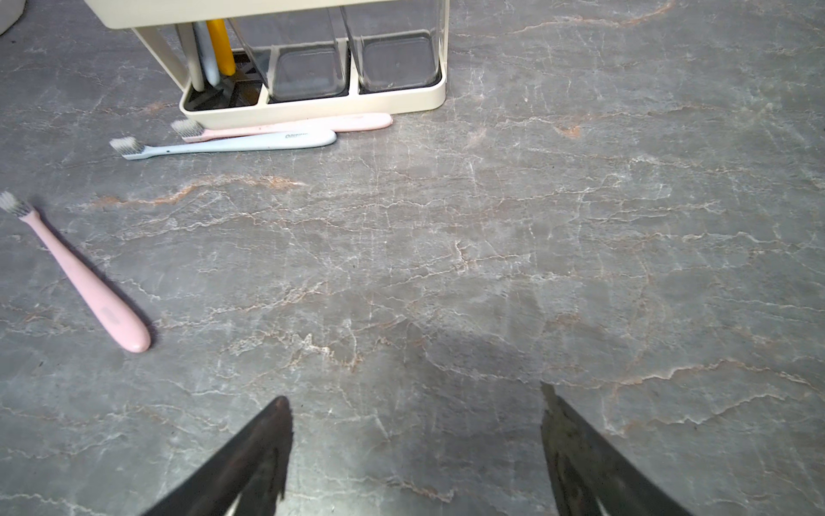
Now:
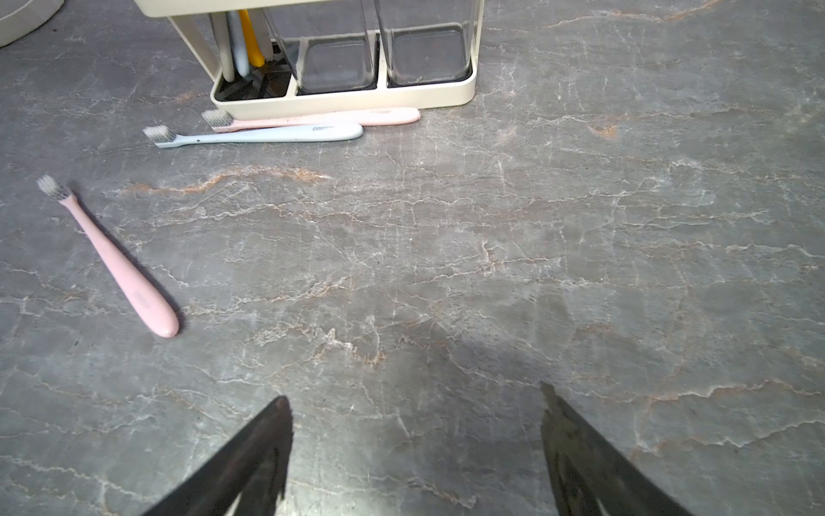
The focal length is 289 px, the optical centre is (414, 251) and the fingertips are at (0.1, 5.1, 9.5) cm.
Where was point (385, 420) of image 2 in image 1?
[363, 421]
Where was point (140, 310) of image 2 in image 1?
[109, 326]
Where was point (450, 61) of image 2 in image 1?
[420, 67]
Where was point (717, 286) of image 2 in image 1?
[675, 274]
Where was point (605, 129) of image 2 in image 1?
[569, 129]
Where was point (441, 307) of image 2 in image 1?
[416, 307]
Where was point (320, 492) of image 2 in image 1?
[299, 498]
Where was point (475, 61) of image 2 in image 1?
[444, 66]
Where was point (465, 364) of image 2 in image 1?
[441, 362]
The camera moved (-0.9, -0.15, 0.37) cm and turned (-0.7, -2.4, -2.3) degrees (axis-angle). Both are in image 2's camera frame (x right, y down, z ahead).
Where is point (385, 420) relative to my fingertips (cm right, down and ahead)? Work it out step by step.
Same point in image 1: (363, 421)
Lens distortion: small
With the camera's turn undone = (363, 421) rotated by (0.7, 2.4, 2.3) degrees = (369, 413)
Disparity in x = 369 - 385 = -16 px
Pixels from centre = 369 - 414 = -45 px
Depth = (focal length · move right - pixels from centre · move ahead) / disparity = (289 · (-0.9) - (-45) · 0.37) / (-16) = (-260.1 - (-16.65)) / (-16) = -243.45 / (-16) = 15.2 cm
Right of the camera ≈ -1.5 cm
Down from the camera ≈ 8.3 cm
From the fingertips = (right, down, depth) - fingertips = (-1.5, 8.3, 15.2) - (0.1, 5.1, 9.5) = (-1.6, 3.2, 5.7) cm
Between the fingers? no
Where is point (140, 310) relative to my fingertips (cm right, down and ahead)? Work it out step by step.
Same point in image 1: (109, 326)
Lens distortion: small
With the camera's turn undone = (109, 326) rotated by (0.7, 2.4, 2.3) degrees = (132, 308)
Disparity in x = 132 - 140 = -8 px, too small to triangulate
Estimated depth ≈ 18.9 cm
Right of the camera ≈ -18.0 cm
Down from the camera ≈ 3.6 cm
From the fingertips = (right, down, depth) - fingertips = (-18.0, 3.6, 18.9) - (0.1, 5.1, 9.5) = (-18.1, -1.5, 9.4) cm
Between the fingers? no
